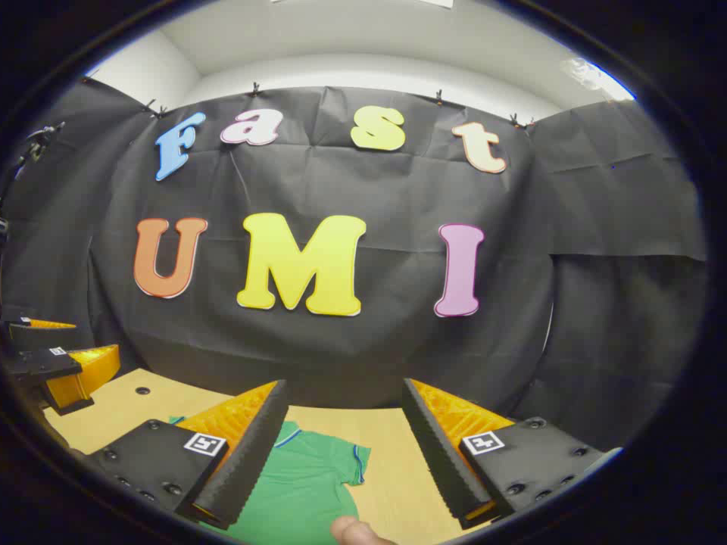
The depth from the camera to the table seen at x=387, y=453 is 43.5 centimeters.
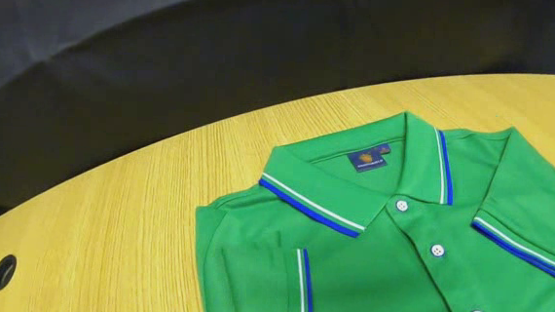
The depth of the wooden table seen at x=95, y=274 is 21.5 centimeters.
